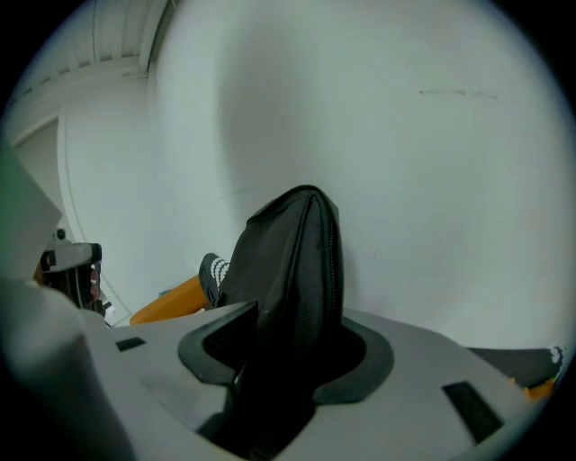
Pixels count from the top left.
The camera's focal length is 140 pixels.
the surface at (193, 134) observed depth (inches): 15
depth excess of the surface at (202, 300) over the surface at (230, 176) (inches): 15
the surface at (354, 266) depth (inches): 8
distance between the surface at (230, 176) and the surface at (189, 252) (inches): 44
camera depth of the surface at (337, 183) (inches): 7
lens-to-surface at (189, 252) distance (inches): 42
the surface at (218, 258) depth from viewpoint (inches): 26
